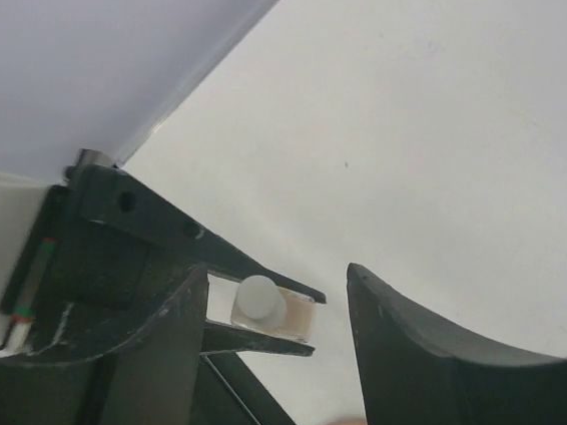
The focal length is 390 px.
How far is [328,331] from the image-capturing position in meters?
0.46

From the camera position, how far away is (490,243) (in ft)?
1.44

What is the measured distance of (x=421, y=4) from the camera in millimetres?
578

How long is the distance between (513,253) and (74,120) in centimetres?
64.4

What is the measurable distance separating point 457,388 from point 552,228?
18.00 inches

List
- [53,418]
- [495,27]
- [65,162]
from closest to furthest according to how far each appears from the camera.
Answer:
[53,418] < [495,27] < [65,162]

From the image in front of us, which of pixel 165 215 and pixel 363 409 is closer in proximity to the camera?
pixel 165 215

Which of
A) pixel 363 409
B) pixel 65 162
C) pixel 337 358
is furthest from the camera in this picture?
pixel 65 162

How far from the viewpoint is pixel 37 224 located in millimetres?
137

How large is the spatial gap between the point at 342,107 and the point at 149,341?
0.52m

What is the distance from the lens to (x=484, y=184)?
46.4 cm

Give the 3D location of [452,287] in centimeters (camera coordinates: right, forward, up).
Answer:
(18.9, 43.5, -8.4)

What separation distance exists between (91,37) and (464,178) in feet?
1.78

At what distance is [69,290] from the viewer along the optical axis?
13.8cm

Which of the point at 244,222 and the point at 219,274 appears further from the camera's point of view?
the point at 244,222

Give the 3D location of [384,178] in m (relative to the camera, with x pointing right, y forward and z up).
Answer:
(0.128, 0.501, 0.043)

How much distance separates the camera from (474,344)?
74 mm

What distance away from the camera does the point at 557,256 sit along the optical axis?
1.363 feet

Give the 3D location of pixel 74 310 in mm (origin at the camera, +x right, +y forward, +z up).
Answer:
(-72, 132, -34)

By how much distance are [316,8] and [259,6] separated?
0.455ft

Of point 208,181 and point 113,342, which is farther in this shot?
point 208,181

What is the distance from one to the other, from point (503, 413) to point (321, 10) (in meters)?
0.68

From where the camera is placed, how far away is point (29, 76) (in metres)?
0.54
